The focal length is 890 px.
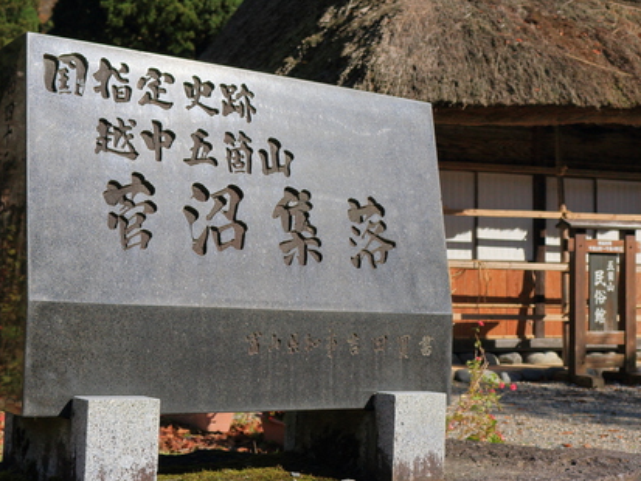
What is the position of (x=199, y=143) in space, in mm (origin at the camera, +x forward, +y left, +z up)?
(3250, 442, 355)

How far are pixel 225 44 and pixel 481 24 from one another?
597 cm

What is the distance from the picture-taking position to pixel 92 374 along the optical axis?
288cm

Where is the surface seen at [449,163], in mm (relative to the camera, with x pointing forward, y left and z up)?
(9436, -1373, 819)

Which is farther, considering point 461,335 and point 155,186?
point 461,335

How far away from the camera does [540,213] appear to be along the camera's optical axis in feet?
31.4

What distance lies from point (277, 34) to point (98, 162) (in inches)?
339

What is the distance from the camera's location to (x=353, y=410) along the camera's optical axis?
3.65m

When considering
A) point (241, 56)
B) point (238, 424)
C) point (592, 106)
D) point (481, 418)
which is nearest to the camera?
point (481, 418)

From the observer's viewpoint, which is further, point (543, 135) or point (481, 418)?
point (543, 135)

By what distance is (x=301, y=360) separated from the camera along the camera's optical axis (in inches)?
131

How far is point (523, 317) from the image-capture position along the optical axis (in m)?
9.85

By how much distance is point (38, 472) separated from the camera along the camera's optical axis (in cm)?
310

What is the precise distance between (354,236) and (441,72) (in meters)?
5.08

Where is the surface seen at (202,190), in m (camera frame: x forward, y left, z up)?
(3.21, 0.42, 0.18)

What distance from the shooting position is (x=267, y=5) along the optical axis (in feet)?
43.1

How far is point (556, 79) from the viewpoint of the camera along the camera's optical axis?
28.0 feet

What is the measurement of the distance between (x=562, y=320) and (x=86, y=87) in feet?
23.0

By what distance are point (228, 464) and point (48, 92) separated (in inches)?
68.8

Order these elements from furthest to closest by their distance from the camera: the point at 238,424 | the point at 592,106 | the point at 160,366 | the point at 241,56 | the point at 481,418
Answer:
the point at 241,56, the point at 592,106, the point at 238,424, the point at 481,418, the point at 160,366

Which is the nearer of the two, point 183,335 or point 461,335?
point 183,335

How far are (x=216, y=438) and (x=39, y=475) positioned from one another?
2.59 m

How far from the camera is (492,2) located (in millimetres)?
9143
